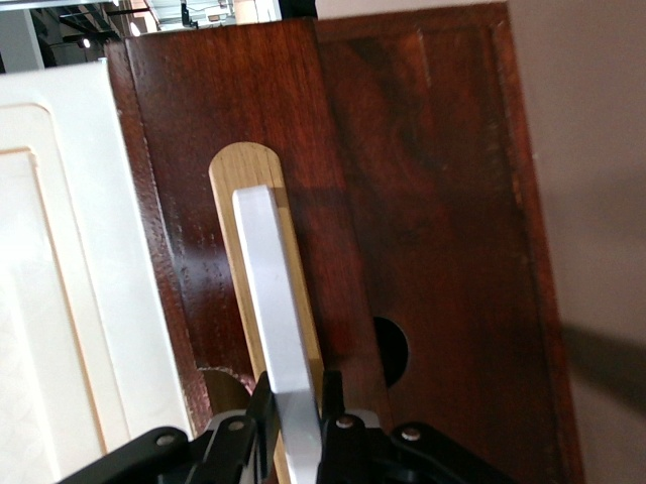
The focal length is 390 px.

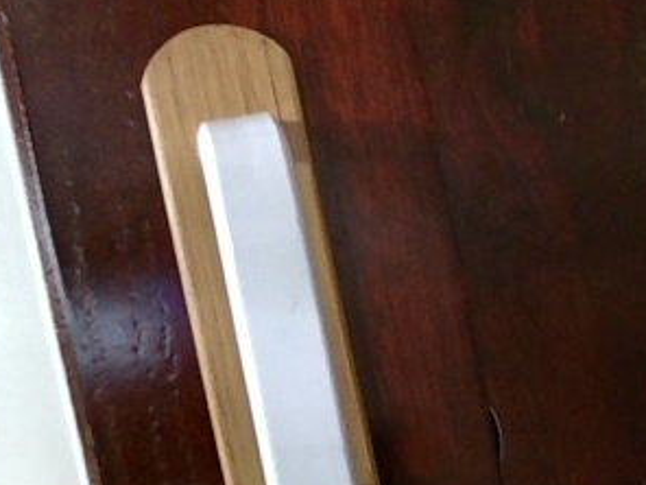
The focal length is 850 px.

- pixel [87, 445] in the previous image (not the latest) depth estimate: 19.1 centimeters
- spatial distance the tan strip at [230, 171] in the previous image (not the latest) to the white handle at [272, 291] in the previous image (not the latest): 5.3 centimeters
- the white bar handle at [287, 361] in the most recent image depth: 14.2 centimeters
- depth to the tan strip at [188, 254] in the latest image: 16.3 centimeters
